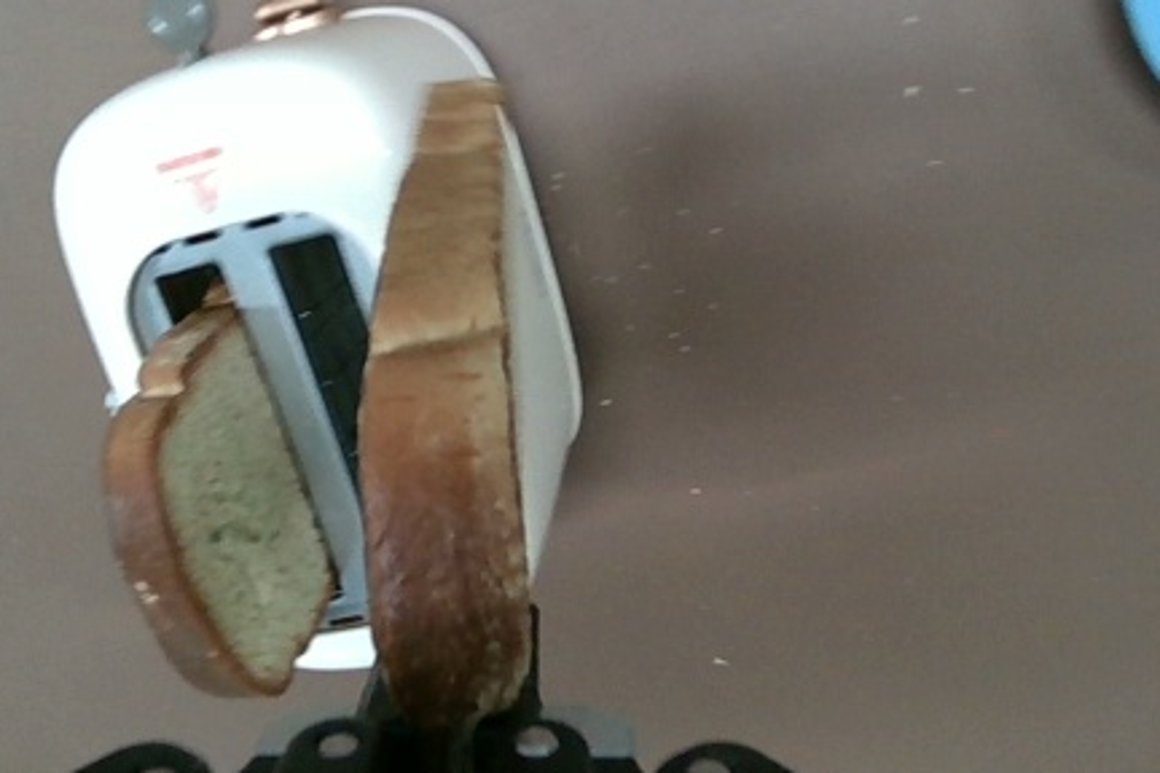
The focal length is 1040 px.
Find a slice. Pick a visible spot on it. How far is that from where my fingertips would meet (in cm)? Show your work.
Where the fingertips would meet: pixel (462, 659), depth ≈ 16.4 cm
Slice: pixel (216, 535), depth ≈ 30.3 cm
Forward = object depth − fingertip depth = 30.3 − 16.4 = 13.9 cm
Right of the fingertips ≈ -8.1 cm
Down from the fingertips ≈ 1.6 cm
Distance = √(forward² + right² + down²) = √(13.9² + (-8.1)² + 1.6²) = 16.2 cm
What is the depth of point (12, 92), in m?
0.499
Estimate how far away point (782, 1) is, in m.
0.442
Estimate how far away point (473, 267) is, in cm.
15.1
